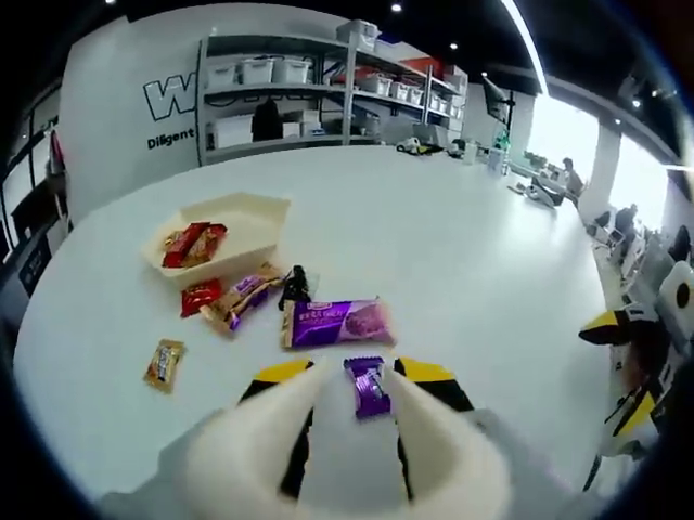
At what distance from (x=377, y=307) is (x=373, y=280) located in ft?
0.187

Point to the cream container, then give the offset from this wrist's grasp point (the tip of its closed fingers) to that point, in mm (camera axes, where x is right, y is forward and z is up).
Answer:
[255, 211], offset (-142, 192, 122)

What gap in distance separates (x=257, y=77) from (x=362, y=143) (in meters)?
1.533

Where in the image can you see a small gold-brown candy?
(163, 363)

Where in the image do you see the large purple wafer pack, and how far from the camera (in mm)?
(337, 322), 156 mm

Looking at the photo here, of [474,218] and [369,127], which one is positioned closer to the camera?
[474,218]

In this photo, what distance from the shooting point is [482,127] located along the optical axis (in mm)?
3635

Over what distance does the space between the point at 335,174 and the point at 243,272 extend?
0.416 metres

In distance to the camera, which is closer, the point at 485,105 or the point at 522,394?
the point at 522,394

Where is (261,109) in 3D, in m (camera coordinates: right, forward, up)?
(-0.903, 1.802, 1.498)

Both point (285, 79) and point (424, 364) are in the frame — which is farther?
point (285, 79)

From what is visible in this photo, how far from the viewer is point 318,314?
16.2 centimetres

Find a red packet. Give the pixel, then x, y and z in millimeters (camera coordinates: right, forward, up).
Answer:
(198, 295), at (-136, 169, -32)

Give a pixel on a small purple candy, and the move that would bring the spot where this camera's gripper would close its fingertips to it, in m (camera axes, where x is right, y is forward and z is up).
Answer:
[368, 386], offset (0.013, 0.004, -0.029)

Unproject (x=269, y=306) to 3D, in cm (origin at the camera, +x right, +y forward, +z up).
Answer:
(-7.0, 18.4, -3.9)

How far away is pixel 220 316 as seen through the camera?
0.152 m

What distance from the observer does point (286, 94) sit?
2.017 metres

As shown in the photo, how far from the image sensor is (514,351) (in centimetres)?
15.0

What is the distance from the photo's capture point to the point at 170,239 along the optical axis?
0.752 feet

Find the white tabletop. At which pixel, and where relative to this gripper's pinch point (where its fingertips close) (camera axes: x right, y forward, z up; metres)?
(466,250), offset (0.157, 0.157, 0.062)

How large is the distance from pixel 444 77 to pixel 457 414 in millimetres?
5045

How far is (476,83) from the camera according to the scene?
332.6 cm

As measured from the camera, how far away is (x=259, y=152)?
2141mm
